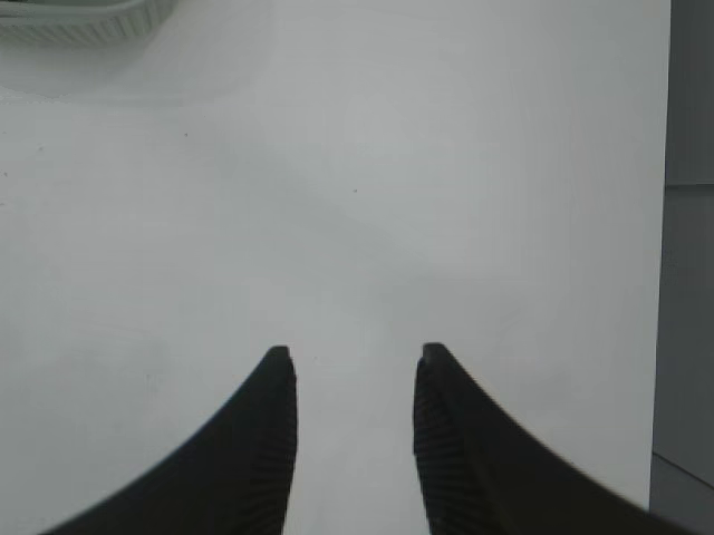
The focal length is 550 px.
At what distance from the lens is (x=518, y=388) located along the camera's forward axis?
374 millimetres

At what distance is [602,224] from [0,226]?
365 mm

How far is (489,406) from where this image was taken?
91mm

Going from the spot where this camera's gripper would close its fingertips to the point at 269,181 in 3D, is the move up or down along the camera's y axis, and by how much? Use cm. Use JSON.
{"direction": "up", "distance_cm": 6.3}

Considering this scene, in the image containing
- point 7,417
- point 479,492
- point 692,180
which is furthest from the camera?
point 692,180

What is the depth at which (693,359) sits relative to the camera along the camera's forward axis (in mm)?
614

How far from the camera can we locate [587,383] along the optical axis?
0.389m

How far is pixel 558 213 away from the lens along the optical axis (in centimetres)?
37.0

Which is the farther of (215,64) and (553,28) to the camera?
(553,28)

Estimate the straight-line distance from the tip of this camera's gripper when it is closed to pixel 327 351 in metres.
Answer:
0.216

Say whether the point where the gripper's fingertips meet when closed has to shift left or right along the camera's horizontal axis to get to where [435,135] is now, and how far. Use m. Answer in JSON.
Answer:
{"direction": "right", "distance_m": 0.049}

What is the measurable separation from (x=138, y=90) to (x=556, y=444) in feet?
1.150

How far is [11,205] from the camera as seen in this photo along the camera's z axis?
0.281 metres

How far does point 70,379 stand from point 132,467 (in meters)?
0.060

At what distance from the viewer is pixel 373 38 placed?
0.324m

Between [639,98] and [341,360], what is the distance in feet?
0.884

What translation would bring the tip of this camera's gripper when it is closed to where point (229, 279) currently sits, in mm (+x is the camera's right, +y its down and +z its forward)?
(-73, -7, 192)

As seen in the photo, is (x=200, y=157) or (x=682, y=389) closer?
(x=200, y=157)

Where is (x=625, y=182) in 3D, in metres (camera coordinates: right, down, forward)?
(0.184, -0.045, 0.382)

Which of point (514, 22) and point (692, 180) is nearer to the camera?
point (514, 22)

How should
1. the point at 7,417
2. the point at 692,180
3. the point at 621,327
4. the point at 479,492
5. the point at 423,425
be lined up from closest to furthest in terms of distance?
the point at 479,492 → the point at 423,425 → the point at 7,417 → the point at 621,327 → the point at 692,180

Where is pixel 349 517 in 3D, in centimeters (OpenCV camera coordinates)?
(-0.6, 17.1, 34.7)

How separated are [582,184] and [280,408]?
1.083 feet

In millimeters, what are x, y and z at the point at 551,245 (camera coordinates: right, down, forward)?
(130, -1, 371)

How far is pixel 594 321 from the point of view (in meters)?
0.386

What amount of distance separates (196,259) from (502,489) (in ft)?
0.868

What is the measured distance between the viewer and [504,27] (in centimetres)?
34.7
